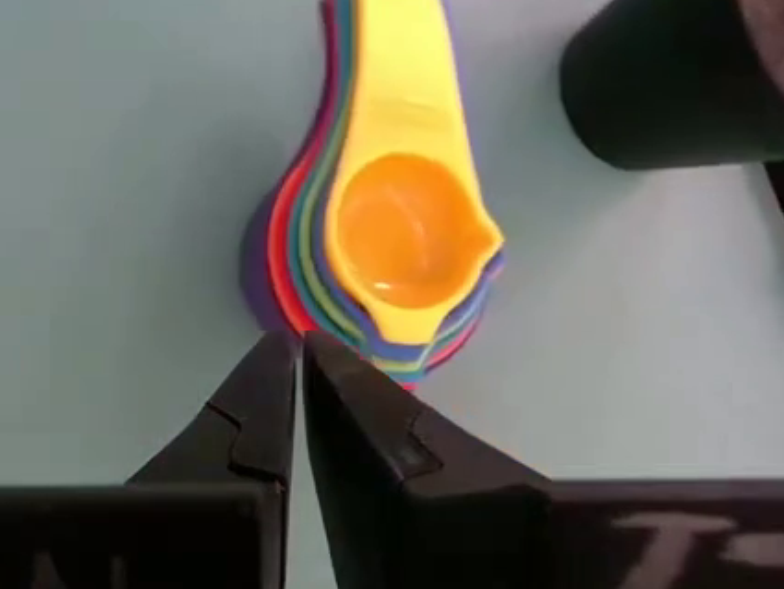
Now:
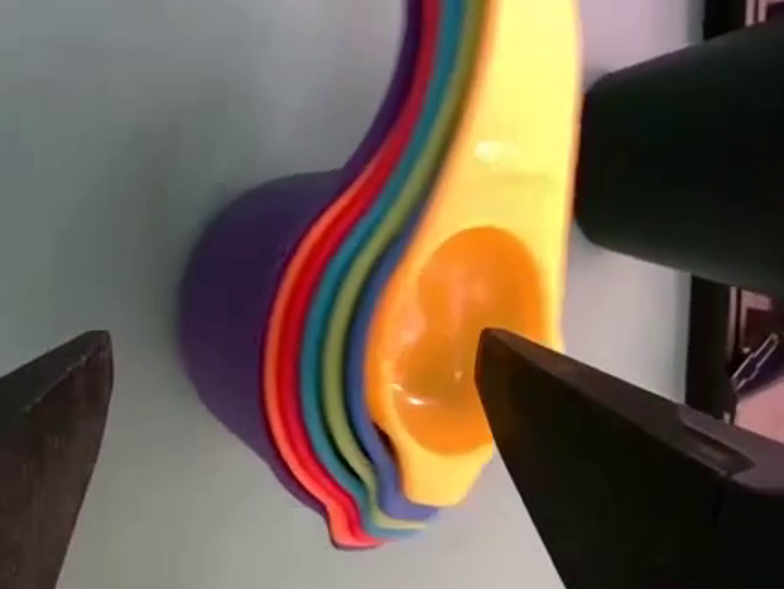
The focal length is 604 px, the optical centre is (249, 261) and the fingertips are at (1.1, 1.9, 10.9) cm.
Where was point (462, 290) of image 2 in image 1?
[404, 200]
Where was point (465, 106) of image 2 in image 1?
[356, 83]
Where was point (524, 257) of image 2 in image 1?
[436, 168]
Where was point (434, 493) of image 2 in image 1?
[409, 335]
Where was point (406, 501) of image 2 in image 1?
[388, 343]
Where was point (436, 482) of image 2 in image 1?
[408, 327]
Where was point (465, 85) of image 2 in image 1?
[356, 71]
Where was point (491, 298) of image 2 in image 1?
[432, 198]
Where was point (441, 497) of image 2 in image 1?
[416, 337]
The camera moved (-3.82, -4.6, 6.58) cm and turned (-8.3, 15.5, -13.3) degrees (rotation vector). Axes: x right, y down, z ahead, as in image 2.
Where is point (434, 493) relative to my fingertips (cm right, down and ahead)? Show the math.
Match in image 1: (409, 335)
Lens distortion: small
Corrected for the turn = (409, 335) rotated by (8.3, -15.5, 13.3) degrees = (232, 261)
Shift in y = 261 − 493 = -232 px
Pixels from centre = 261 − 261 = 0 px
Depth = (focal length × move down − pixels from centre × move ahead) ÷ shift = (604 × (-4.6) − 0 × 6.58) ÷ (-232) = (-2778.4 − 0) ÷ (-232) = -2778.4 ÷ (-232) = 12.0 cm
Right of the camera = (x − centre x) × depth ÷ focal length = (434 − 249) × 12.0 ÷ 604 = 3.7 cm
Down from the camera = (y − centre y) × depth ÷ focal length = (493 − 261) × 12.0 ÷ 604 = 4.6 cm
From the fingertips = (right, down, depth) − fingertips = (3.7, 4.6, 12.0) − (1.1, 1.9, 10.9) = (2.6, 2.7, 1.1) cm
Between the fingers? no
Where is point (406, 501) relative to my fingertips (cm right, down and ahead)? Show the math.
Match in image 1: (388, 343)
Lens distortion: small
Corrected for the turn = (388, 343) rotated by (8.3, -15.5, 13.3) degrees = (211, 265)
Shift in y = 265 − 501 = -236 px
Pixels from centre = 265 − 261 = 4 px
Depth = (focal length × move down − pixels from centre × move ahead) ÷ shift = (604 × (-4.6) − 4 × 6.58) ÷ (-236) = (-2778.4 − 26.32) ÷ (-236) = -2804.72 ÷ (-236) = 11.9 cm
Right of the camera = (x − centre x) × depth ÷ focal length = (406 − 249) × 11.9 ÷ 604 = 3.1 cm
Down from the camera = (y − centre y) × depth ÷ focal length = (501 − 261) × 11.9 ÷ 604 = 4.7 cm
From the fingertips = (right, down, depth) − fingertips = (3.1, 4.7, 11.9) − (1.1, 1.9, 10.9) = (2.0, 2.8, 1.0) cm
Between the fingers? no
